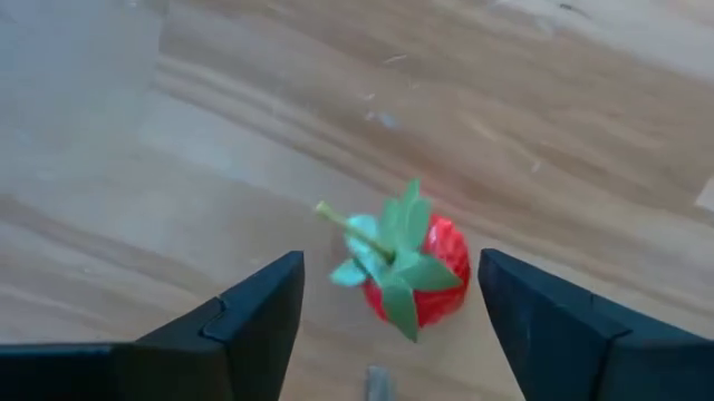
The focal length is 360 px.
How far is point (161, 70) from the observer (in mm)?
110

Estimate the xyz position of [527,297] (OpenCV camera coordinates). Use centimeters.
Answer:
(3.6, 2.2, 8.0)

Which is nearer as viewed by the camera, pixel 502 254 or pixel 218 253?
pixel 502 254

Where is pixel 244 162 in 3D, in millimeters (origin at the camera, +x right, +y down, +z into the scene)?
(-38, -12, 115)

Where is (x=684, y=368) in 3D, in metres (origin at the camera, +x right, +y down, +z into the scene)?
(0.041, 0.022, 0.046)

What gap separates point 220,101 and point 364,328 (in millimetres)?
87

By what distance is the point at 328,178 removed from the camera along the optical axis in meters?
0.11

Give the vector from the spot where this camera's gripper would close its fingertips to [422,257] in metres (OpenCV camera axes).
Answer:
(0.006, -0.002, -0.008)

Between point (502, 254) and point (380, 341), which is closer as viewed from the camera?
point (502, 254)

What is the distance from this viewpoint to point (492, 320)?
0.10 meters

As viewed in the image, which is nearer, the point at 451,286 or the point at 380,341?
the point at 451,286

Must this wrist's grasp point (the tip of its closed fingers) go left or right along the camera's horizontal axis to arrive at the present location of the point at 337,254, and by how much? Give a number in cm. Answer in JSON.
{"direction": "left", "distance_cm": 1.9}

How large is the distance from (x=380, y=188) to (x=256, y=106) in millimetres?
46

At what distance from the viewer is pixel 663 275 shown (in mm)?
115

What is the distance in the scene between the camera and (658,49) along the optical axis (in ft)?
0.34

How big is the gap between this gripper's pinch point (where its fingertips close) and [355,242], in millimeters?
15

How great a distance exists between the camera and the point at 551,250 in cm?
11.5

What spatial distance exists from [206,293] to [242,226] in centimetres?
2.8

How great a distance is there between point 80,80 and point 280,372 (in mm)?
108

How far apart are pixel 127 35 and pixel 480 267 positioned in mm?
127

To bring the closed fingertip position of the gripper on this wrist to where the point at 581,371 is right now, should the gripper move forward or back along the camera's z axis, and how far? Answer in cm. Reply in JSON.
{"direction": "back", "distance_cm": 4.5}

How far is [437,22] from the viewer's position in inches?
4.09

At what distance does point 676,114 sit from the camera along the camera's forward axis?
0.345ft

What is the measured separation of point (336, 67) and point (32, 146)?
0.338 feet

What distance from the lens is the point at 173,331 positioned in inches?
2.34
